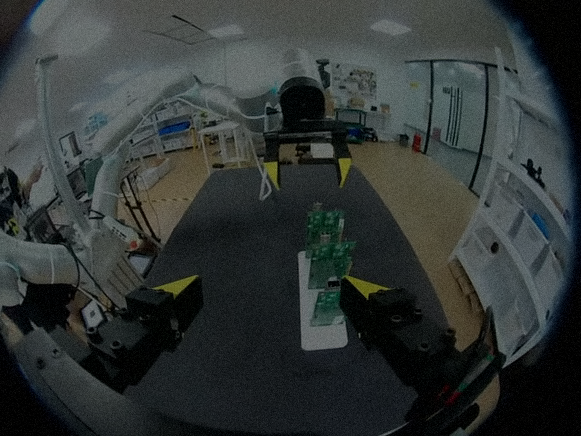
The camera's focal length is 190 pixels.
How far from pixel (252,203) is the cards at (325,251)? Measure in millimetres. Approx. 393 mm.
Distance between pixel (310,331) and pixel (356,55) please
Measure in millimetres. Approx. 4824 mm.
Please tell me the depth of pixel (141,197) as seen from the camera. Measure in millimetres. Approx. 2382 mm.
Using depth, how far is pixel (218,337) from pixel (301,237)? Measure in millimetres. Approx. 309 mm.
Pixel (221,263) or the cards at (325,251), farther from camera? Pixel (221,263).
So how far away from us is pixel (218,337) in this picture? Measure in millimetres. Approx. 277 mm.
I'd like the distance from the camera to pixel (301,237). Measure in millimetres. Approx. 483 mm.
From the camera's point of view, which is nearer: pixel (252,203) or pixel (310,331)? Pixel (310,331).
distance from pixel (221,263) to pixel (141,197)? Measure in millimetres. Approx. 2786 mm.
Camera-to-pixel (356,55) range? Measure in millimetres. Approx. 2934 mm.
